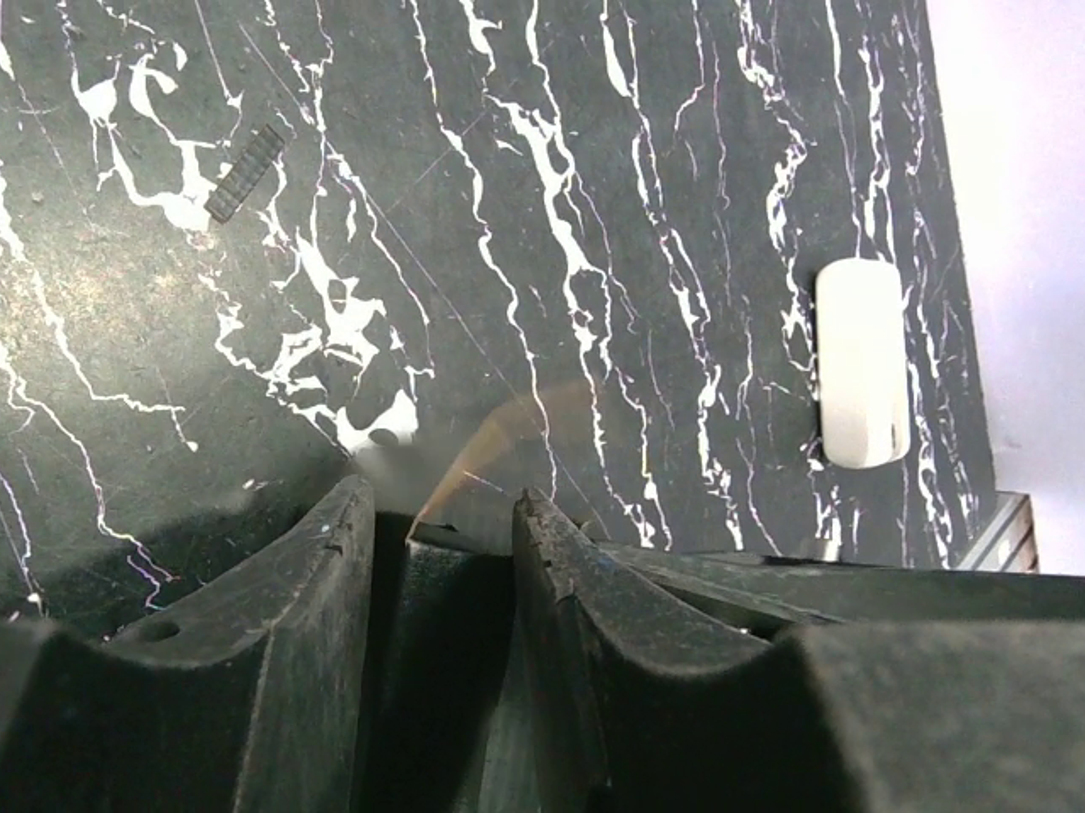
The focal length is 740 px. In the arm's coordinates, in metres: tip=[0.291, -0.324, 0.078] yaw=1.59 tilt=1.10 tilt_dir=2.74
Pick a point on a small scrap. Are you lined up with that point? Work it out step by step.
Small scrap: pixel (263, 144)
Where the gripper would land if lowered vertically: (299, 491)
Gap right in the image: about -0.013 m
Gap up in the image: about 0.092 m
Image right, in the arm's axes = (cos(yaw), sin(yaw)) = (cos(1.59), sin(1.59)) = (-0.019, 1.000)
Image up, in the arm's axes = (-sin(yaw), cos(yaw)) = (-1.000, -0.019)
Move = gap right * image right + gap up * image up = -0.013 * (-0.019, 1.000) + 0.092 * (-1.000, -0.019) = (-0.092, -0.015) m
Goal = tip + move = (0.291, -0.324) + (-0.092, -0.015) = (0.199, -0.339) m
Length of the move = sqrt((-0.092)^2 + (-0.015)^2) = 0.093 m
Lined up (within 0.02 m)? 0.093 >= 0.02, so no
